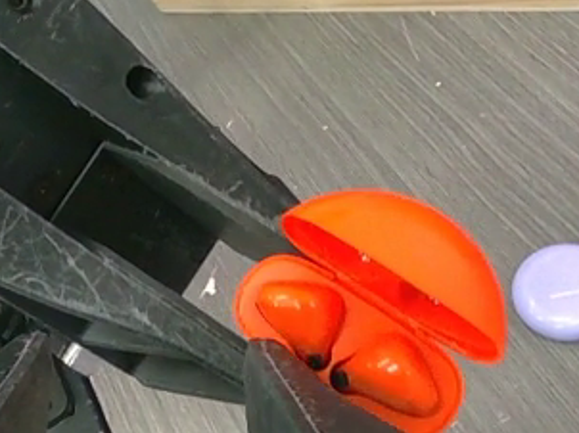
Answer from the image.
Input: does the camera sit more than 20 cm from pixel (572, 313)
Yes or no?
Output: yes
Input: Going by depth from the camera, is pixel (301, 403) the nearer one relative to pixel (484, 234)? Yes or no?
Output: yes
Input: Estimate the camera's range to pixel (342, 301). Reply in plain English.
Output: Pixel (342, 301) has a depth from the camera of 15.1 cm.
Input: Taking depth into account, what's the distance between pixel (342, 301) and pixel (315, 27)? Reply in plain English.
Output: The real-world distance between pixel (342, 301) and pixel (315, 27) is approximately 41.8 cm.
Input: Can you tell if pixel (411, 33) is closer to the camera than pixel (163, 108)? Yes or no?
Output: no
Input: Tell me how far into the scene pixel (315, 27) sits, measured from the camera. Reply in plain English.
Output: Measured from the camera, pixel (315, 27) is 54.2 cm away.
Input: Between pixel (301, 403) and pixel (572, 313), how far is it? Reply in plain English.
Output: Pixel (301, 403) lies at a distance from pixel (572, 313) of about 31.1 cm.
